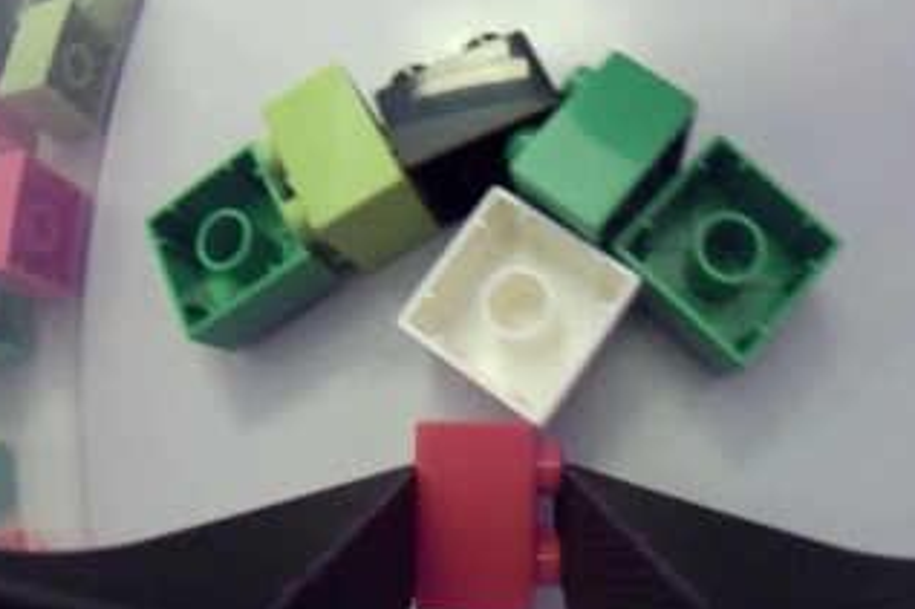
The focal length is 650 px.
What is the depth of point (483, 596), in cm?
10.1
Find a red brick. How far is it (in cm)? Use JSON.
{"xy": [477, 520], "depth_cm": 10.3}
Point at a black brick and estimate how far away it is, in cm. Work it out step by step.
Position in the image: (466, 102)
Edges: (403, 163), (544, 73)
Span in pixels = sqrt((544 - 403)**2 + (163 - 73)**2) = 167 px
True span ~ 3.1 cm
Distance = focal length * true span / span in pixels = 650 * 3.1 / 167 = 12.1 cm
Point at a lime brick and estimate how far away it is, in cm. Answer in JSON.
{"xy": [347, 163], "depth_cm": 11.6}
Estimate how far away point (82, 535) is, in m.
0.14
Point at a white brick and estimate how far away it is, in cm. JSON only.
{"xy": [515, 301], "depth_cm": 11.6}
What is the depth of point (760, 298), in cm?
11.5
